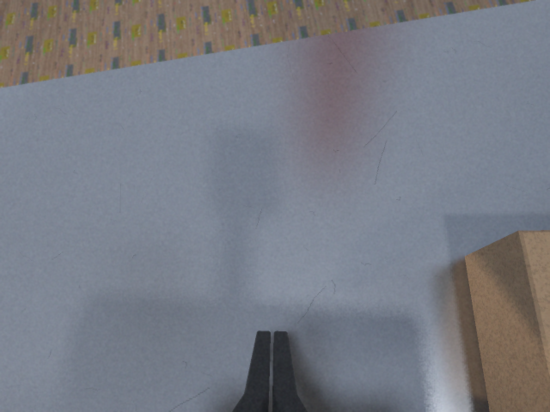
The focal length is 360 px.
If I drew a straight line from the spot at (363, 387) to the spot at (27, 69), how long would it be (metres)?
roughly 1.507 m

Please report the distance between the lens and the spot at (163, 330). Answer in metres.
0.155 m.

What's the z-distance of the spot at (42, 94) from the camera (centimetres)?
Roughly 20.4 cm.

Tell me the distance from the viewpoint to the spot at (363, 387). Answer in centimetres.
14.1 cm, roughly.

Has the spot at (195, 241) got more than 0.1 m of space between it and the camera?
Yes.

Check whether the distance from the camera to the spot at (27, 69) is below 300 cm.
Yes.

